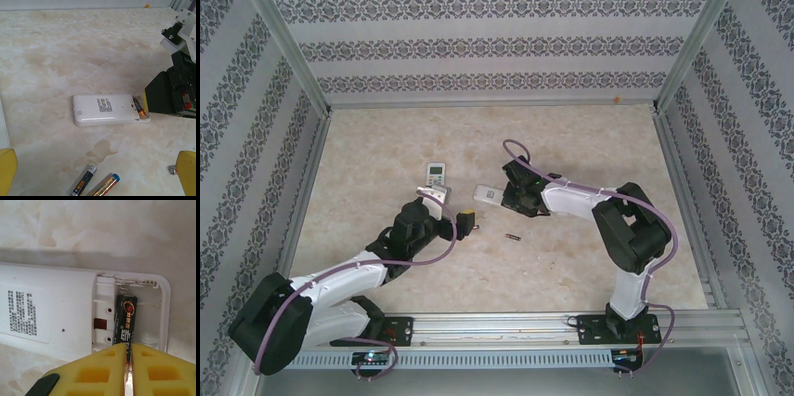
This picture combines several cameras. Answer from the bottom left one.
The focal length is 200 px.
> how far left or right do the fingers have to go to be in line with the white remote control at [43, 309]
Left by 4.7 centimetres
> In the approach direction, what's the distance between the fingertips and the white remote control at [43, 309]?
2.2 centimetres
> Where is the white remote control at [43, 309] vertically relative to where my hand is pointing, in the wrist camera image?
Up by 1.0 centimetres
